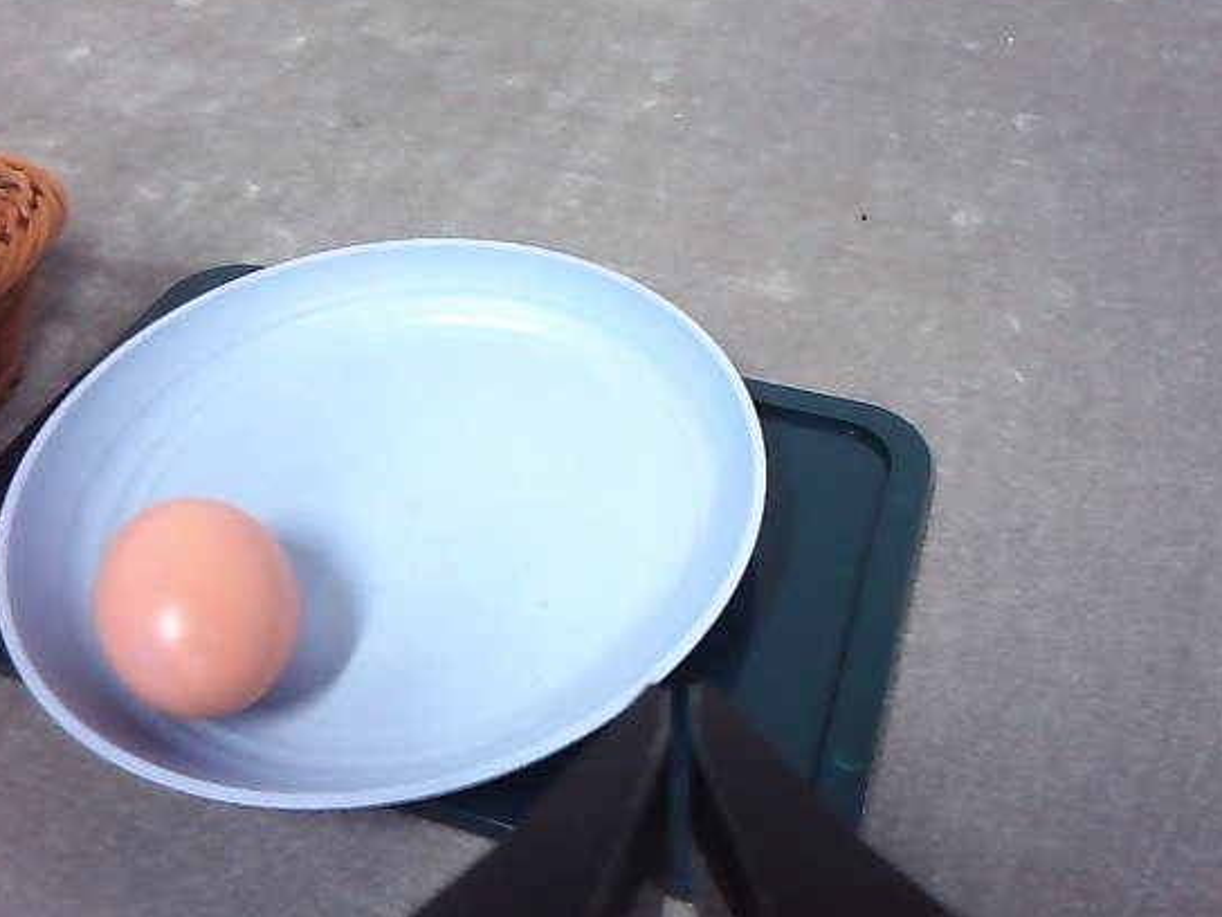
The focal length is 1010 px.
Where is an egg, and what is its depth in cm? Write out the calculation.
Position in the image: (198, 601)
Endpoints: (197, 500), (197, 715)
Span in the image = 715 - 500 = 215 px
True span ~ 5.2 cm
Depth = focal length * true span / span in the image = 1010 * 5.2 / 215 = 24.4 cm
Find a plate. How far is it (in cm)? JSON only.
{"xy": [499, 455], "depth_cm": 30.8}
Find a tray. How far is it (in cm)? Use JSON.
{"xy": [798, 650], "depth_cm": 26.8}
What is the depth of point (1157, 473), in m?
0.32
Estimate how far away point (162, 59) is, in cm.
47.9
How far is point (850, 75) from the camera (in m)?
0.48
